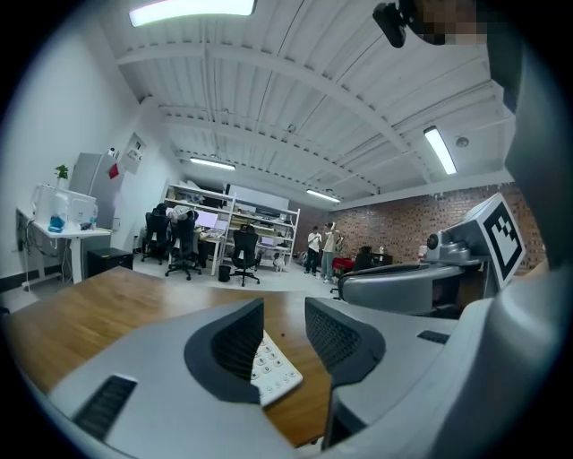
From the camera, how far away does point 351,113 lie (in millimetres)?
1468

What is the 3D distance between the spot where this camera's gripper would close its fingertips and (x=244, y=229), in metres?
2.373

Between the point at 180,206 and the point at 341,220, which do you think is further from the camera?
the point at 341,220

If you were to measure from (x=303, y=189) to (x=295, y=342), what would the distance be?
14.101 feet

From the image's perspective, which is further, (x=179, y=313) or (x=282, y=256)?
(x=282, y=256)

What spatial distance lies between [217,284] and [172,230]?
1173 mm

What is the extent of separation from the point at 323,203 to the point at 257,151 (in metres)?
2.946

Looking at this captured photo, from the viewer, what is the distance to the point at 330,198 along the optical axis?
12.946ft

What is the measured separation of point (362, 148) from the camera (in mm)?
2110

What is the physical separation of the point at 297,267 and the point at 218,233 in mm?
3151

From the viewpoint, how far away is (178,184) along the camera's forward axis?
337.4 centimetres

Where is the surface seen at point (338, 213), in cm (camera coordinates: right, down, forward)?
(193.9, -50.1, 470.6)

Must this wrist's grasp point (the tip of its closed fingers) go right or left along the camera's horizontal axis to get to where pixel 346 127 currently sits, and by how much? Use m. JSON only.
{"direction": "right", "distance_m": 0.955}

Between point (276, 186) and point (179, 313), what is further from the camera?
point (276, 186)

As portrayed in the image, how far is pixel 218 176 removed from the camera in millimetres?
3707

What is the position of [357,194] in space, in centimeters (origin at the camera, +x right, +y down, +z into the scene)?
(235.1, -109.2, 403.6)

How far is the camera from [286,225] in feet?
12.443

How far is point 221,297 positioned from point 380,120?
8.134ft

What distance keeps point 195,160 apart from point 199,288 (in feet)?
10.955

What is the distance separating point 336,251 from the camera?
360.0cm

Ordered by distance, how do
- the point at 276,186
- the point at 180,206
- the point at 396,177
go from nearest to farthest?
the point at 180,206, the point at 396,177, the point at 276,186

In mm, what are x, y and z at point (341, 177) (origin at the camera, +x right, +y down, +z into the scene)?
(1327, -1196, 2958)

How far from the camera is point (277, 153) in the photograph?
2850mm

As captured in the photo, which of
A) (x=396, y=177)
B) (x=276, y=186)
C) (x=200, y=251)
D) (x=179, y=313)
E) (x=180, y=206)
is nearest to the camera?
(x=179, y=313)

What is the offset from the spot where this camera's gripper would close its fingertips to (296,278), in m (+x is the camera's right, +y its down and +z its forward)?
(0.294, 1.300, 3.354)

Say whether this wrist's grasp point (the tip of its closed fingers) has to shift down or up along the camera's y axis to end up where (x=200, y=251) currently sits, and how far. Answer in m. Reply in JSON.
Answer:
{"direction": "down", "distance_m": 0.364}

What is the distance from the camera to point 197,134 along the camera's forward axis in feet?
7.462
